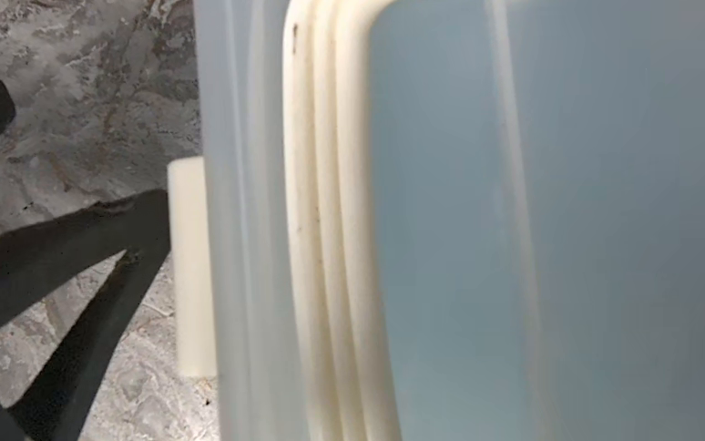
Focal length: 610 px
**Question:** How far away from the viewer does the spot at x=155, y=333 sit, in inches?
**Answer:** About 10.2 inches from the camera.

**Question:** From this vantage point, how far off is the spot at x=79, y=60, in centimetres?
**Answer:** The spot at x=79, y=60 sits about 28.6 centimetres away.

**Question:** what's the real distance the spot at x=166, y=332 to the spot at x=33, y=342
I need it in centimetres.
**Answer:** My estimate is 6.6 centimetres.

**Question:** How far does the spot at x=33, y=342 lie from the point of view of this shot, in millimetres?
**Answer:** 272 millimetres, roughly.

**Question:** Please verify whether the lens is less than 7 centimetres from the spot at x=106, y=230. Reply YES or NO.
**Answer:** NO

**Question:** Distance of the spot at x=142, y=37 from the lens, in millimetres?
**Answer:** Depth: 281 millimetres.

